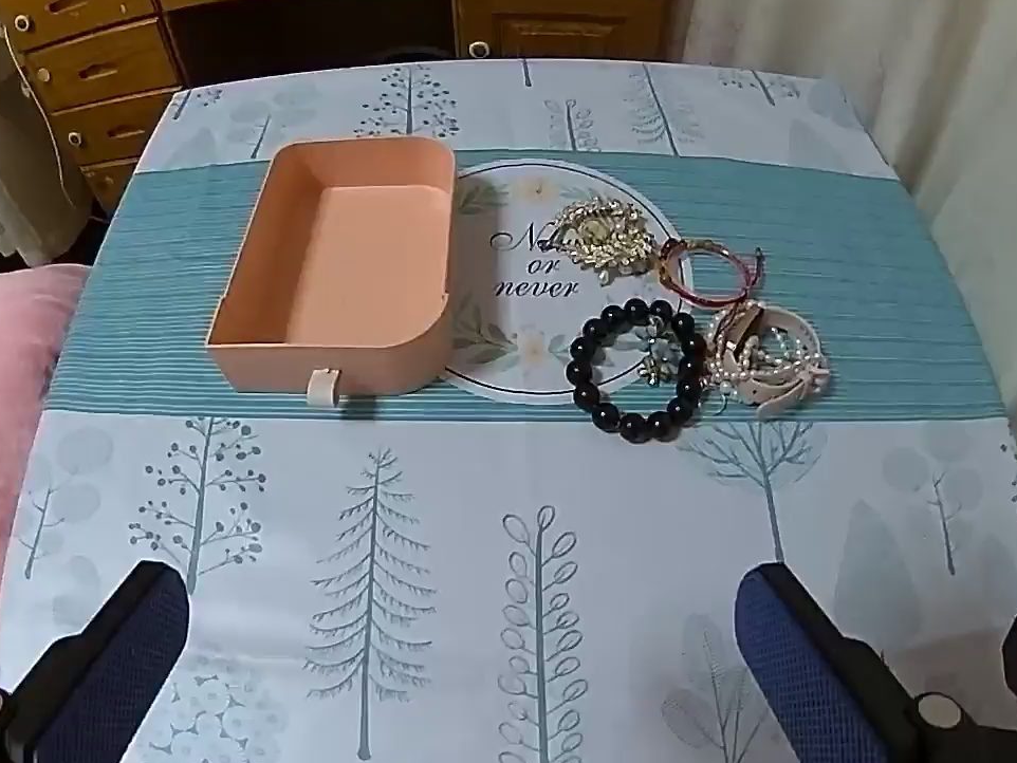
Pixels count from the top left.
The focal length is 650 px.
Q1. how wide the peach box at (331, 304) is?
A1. approximately 0.136 metres

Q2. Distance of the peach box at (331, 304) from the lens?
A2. approximately 0.408 metres

